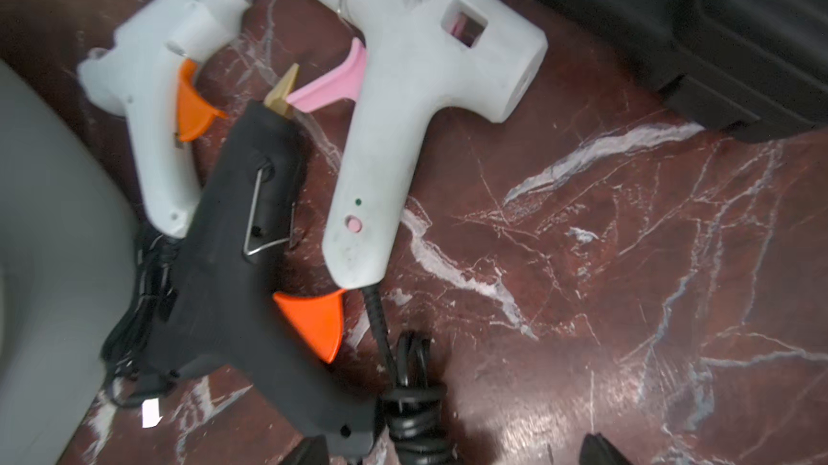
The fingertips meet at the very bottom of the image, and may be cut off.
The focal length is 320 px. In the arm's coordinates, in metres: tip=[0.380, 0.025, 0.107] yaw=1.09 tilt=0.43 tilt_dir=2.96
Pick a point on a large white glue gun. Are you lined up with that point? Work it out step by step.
Large white glue gun: pixel (135, 79)
Going straight down, the gripper lands at: (474, 353)
Error right in the picture ≈ -0.180 m
Error up in the picture ≈ 0.140 m
Picture right, in the arm's axes = (cos(yaw), sin(yaw)) = (cos(1.09), sin(1.09)) = (0.462, 0.887)
Picture up, in the arm's axes = (-sin(yaw), cos(yaw)) = (-0.887, 0.462)
Move = error right × picture right + error up × picture up = -0.180 × (0.462, 0.887) + 0.140 × (-0.887, 0.462) = (-0.207, -0.095) m
Goal = tip + move = (0.380, 0.025) + (-0.207, -0.095) = (0.173, -0.070) m
Length of the move = √((-0.207)² + (-0.095)²) = 0.228 m
Lined up (within 0.02 m)? 0.228 ≥ 0.02, so no
